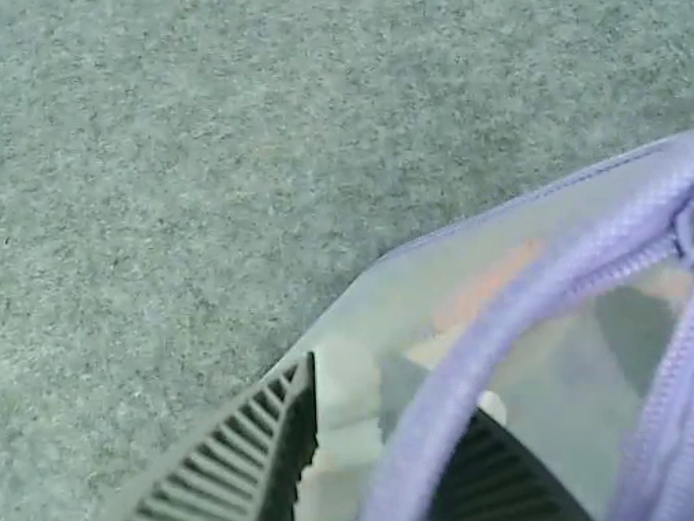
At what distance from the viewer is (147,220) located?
0.319 meters

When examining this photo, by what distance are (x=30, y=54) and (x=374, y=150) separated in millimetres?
203

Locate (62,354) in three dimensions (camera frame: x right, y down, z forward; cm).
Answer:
(-13.4, 4.4, 29.4)

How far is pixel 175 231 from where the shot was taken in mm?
316

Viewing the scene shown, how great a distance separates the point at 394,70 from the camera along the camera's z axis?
1.151 feet

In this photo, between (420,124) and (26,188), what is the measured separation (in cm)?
20.9

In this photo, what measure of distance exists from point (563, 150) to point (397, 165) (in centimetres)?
8.9

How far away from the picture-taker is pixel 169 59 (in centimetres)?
35.5

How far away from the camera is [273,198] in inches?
12.69

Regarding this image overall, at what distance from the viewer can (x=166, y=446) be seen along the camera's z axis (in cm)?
27.7

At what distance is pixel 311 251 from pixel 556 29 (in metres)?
0.196

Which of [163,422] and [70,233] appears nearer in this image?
[163,422]

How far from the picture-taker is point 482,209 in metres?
0.318

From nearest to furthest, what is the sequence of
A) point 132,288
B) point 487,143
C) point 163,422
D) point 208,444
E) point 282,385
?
point 208,444, point 282,385, point 163,422, point 132,288, point 487,143

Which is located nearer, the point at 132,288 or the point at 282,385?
the point at 282,385

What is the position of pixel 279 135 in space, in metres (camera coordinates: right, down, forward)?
(-0.036, -0.068, 0.337)

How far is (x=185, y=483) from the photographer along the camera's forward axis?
91 mm

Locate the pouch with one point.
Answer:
(477, 289)
